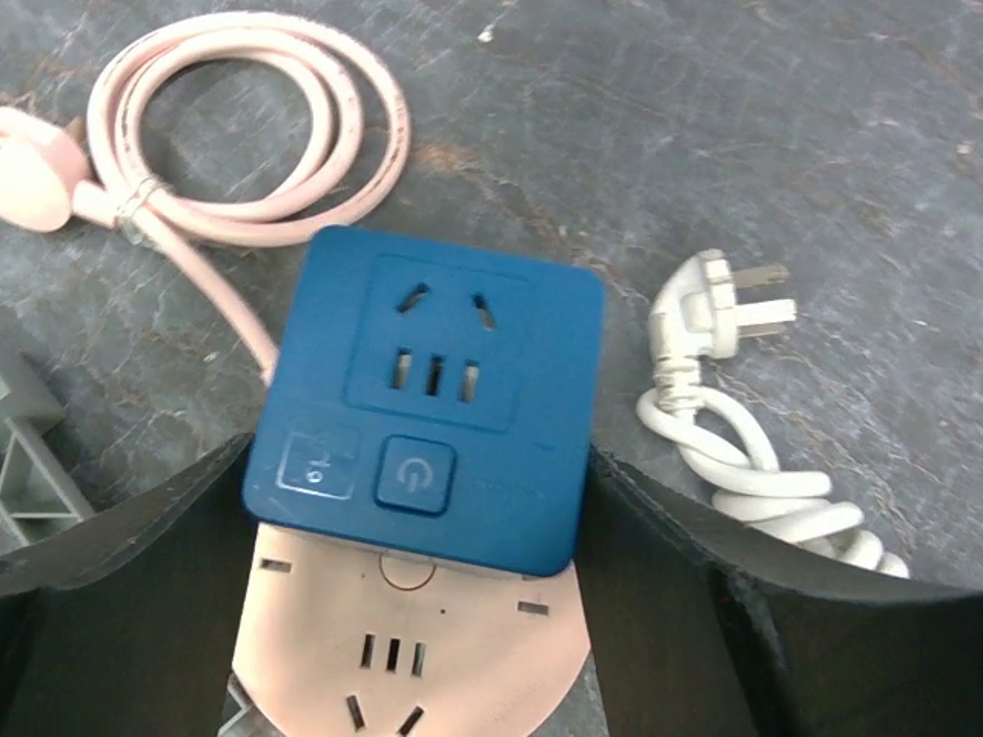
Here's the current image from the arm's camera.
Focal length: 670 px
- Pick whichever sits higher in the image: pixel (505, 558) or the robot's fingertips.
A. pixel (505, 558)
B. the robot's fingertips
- B
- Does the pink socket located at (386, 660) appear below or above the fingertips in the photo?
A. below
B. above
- A
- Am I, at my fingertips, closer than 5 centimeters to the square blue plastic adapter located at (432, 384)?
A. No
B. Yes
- B
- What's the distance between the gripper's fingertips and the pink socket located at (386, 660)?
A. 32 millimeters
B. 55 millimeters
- B
